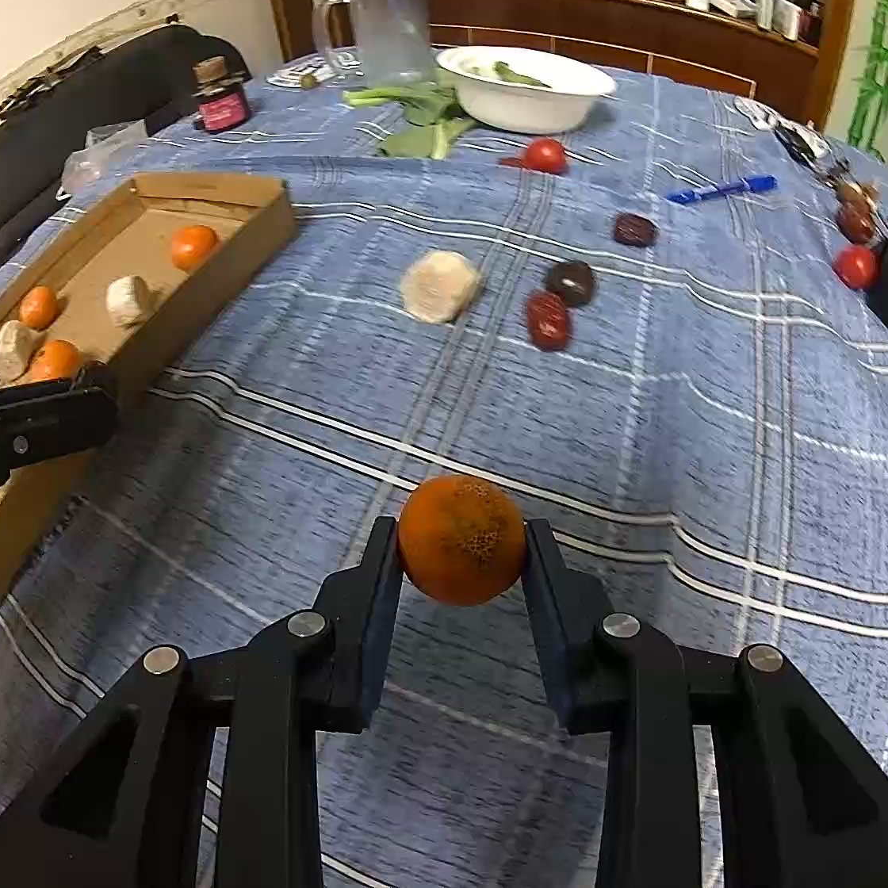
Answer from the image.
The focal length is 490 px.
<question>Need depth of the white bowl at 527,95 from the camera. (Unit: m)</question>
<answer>Roughly 0.315 m.</answer>
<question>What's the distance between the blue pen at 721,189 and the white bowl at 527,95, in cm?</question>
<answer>Somewhere around 16.5 cm.</answer>
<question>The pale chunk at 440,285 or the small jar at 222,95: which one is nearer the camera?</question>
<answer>The pale chunk is closer.</answer>
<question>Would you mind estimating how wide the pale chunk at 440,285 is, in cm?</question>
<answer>Probably around 4.0 cm.</answer>
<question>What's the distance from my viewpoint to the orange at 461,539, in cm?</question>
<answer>Estimated at 10.5 cm.</answer>
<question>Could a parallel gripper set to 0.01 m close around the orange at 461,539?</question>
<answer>no</answer>
